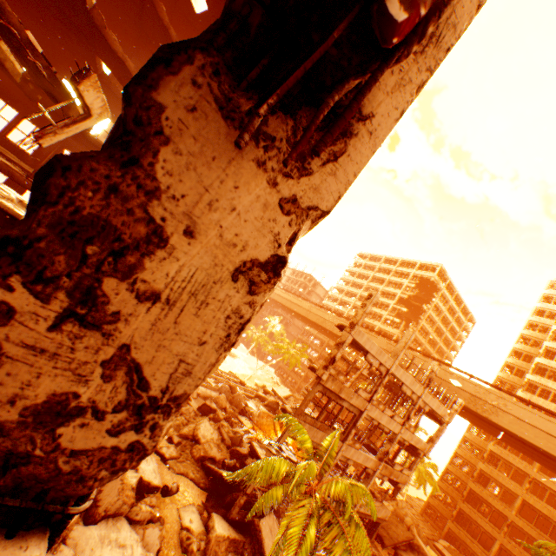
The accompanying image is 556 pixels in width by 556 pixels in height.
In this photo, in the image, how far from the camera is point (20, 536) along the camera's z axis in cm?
69

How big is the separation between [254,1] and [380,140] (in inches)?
20.4

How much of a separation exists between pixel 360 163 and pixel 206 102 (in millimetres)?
506

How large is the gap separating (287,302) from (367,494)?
53902mm

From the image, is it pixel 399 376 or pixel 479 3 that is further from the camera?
pixel 399 376

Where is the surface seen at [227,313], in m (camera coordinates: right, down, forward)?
(-0.14, 0.10, 0.79)

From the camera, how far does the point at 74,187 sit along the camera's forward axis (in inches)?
22.5

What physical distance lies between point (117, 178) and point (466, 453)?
61.8 metres

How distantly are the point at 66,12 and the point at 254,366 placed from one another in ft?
229

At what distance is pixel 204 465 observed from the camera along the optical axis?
17969 mm

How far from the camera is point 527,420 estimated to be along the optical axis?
2633 centimetres

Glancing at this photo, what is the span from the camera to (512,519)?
34844 mm

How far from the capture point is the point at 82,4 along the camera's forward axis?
9.38 metres

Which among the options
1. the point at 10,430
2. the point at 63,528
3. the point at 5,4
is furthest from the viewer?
the point at 5,4

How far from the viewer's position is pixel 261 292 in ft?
2.71

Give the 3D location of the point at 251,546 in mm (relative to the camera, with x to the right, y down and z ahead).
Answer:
(-1309, 13241, 13734)

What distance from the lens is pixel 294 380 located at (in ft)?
226

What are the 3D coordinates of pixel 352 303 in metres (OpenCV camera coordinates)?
(18.95, 6.54, 70.94)

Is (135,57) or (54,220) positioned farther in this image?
(135,57)

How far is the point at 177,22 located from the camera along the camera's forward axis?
53.2 feet

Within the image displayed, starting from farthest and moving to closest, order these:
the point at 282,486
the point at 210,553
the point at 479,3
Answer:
the point at 210,553, the point at 282,486, the point at 479,3

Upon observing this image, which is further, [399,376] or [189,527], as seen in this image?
[399,376]

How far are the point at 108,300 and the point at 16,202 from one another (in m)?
6.65
